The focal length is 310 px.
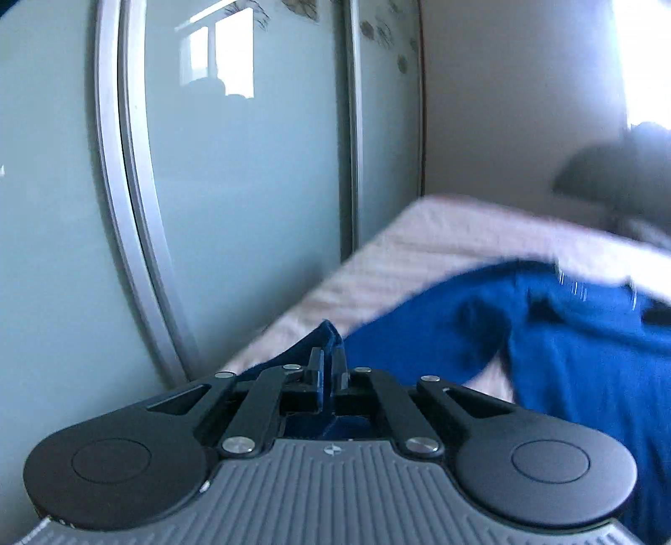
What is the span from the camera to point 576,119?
1045mm

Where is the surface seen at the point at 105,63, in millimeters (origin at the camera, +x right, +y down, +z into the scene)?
(-330, -316, 278)

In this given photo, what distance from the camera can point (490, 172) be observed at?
143.2cm

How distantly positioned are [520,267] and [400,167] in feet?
3.426

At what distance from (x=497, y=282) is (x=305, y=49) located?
0.740m

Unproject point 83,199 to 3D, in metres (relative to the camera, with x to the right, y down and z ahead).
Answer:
(-0.374, -0.122, 0.346)

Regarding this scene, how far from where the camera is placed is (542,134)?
1.188m

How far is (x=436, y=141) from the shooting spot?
4.966 ft

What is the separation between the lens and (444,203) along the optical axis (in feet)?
2.634

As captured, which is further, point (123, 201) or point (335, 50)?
point (335, 50)

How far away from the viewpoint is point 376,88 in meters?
0.993

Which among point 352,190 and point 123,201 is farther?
point 352,190

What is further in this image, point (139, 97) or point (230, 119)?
point (230, 119)

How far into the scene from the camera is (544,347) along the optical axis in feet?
0.918

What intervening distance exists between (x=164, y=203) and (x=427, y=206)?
617 mm

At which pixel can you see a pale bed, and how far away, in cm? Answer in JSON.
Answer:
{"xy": [427, 247], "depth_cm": 53.8}

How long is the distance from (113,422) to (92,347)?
500 millimetres

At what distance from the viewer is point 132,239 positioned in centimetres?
42.4

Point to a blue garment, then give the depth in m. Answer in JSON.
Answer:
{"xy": [566, 335], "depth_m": 0.299}
